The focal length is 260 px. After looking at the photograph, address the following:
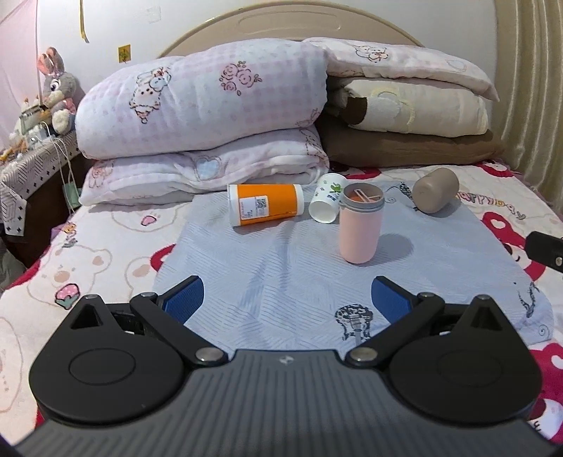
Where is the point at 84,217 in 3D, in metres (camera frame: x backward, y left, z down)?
(-0.577, 0.555, 0.004)

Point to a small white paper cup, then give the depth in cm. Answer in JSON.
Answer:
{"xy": [327, 202], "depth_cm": 47.0}

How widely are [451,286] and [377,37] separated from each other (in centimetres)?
101.2

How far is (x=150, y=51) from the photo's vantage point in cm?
93.8

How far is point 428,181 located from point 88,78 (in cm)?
158.6

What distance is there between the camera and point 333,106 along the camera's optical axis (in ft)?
2.320

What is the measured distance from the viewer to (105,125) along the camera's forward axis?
0.480 metres

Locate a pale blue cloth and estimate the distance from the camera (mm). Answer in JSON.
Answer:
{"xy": [282, 267], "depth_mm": 404}

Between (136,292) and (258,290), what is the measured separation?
0.740 ft

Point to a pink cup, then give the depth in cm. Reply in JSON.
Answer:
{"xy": [360, 225], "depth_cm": 35.3}

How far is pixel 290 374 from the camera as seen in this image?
0.054 m

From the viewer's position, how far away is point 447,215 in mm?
486

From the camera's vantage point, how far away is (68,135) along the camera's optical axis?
925 mm

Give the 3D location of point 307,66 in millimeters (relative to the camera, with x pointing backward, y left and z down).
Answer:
(-494, -49, -319)

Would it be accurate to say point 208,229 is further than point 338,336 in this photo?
Yes

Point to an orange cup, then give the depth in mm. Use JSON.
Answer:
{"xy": [266, 205], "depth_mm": 474}

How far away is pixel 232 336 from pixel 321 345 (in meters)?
0.111

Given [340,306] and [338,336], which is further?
[340,306]

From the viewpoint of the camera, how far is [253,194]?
0.470m

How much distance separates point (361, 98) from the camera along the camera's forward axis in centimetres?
61.0

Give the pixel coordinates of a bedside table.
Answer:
(32, 155)

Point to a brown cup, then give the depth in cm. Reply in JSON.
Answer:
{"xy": [435, 190], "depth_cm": 45.7}

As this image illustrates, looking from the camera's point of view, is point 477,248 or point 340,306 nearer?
point 340,306
